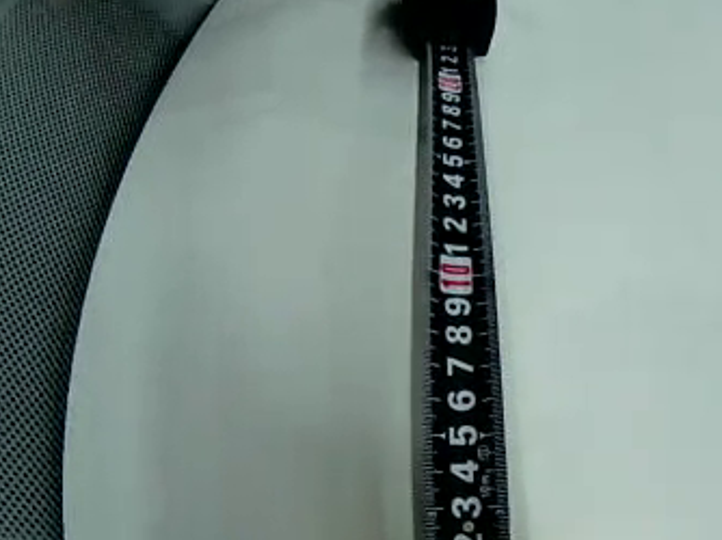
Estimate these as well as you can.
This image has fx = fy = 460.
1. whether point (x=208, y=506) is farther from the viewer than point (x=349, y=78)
No.
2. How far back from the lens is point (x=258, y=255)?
7.0 inches.
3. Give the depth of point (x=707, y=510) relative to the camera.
3.8 inches.
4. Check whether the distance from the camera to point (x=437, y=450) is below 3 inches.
No.
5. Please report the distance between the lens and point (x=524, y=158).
6.8 inches.
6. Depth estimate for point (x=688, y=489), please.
4.0 inches.
